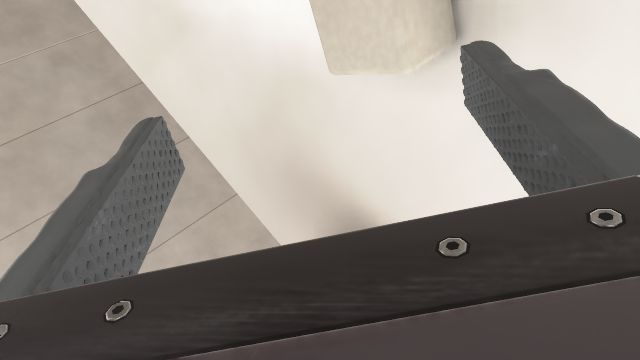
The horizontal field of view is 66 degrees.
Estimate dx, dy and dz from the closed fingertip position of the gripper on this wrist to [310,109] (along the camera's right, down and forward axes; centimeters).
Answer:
(-0.6, -3.2, 21.8)

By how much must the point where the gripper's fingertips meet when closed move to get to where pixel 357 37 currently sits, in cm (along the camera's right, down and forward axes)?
(2.2, -5.0, 7.6)

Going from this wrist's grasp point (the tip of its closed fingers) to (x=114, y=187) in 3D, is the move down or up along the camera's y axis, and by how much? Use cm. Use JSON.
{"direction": "down", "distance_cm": 2.8}

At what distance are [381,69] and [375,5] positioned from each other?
1.32 inches

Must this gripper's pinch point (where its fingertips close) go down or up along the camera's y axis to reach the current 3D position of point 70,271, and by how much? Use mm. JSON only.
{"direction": "down", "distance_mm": 47}

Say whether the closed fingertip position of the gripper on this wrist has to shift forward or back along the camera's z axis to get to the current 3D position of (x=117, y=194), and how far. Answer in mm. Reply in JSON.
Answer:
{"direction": "back", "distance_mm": 45}

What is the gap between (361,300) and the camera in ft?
0.210

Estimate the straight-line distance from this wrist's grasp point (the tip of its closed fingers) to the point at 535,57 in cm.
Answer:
13.6

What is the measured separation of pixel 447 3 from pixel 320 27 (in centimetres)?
7.0

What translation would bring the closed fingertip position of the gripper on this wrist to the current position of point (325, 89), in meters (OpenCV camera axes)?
(0.006, -0.044, 0.193)

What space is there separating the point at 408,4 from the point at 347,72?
0.176 ft

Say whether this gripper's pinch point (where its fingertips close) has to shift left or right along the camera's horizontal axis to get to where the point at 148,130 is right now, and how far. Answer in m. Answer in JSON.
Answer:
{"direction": "left", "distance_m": 0.058}

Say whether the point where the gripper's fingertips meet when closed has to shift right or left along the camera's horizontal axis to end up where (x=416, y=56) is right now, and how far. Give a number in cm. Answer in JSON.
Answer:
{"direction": "right", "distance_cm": 5.2}

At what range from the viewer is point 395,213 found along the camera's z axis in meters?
0.394

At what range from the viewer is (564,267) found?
0.200 ft

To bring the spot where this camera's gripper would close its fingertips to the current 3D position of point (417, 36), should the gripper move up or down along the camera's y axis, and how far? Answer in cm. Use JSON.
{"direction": "up", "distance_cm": 4.7}

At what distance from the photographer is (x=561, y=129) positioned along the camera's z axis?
4.27 inches

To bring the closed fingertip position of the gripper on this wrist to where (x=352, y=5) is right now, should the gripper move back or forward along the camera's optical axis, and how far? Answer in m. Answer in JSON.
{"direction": "forward", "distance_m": 0.067}

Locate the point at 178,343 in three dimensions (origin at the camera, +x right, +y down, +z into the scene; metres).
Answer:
(-0.019, 0.022, 0.065)

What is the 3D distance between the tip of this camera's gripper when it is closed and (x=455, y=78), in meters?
0.139
